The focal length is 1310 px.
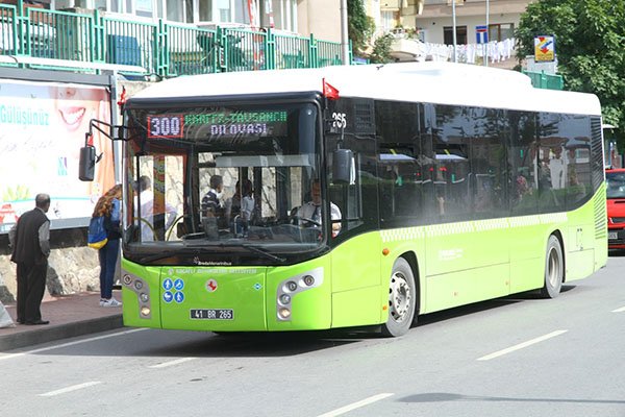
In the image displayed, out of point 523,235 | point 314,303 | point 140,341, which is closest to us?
point 314,303

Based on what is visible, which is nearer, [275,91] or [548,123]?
[275,91]

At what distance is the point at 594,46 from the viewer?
48.1 m

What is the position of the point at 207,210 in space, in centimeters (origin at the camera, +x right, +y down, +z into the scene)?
(-107, 2, 1334)

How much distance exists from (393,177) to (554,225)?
18.5 ft

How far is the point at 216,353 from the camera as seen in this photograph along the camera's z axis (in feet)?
45.5

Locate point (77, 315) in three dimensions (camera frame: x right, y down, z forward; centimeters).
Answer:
(-311, 141, 1736)

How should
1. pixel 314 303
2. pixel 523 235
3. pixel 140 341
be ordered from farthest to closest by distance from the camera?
pixel 523 235
pixel 140 341
pixel 314 303

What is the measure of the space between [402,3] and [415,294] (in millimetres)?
60317

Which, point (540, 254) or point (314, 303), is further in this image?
point (540, 254)

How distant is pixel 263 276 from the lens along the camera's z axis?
42.8 ft

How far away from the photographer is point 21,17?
20234 mm

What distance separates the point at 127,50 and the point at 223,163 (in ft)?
34.5

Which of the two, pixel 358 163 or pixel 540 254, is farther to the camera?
pixel 540 254

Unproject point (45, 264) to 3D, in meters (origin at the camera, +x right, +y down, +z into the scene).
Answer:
(-3.32, 0.69, 16.31)

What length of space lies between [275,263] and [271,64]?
16276mm

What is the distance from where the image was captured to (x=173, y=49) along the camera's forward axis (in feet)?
81.7

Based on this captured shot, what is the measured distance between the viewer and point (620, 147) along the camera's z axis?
166 ft

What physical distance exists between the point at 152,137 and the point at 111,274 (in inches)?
206

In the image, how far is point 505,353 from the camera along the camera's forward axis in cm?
1283

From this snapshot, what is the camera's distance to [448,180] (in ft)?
52.3

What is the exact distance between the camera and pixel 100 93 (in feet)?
69.9

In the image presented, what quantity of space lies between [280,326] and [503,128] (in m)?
6.12
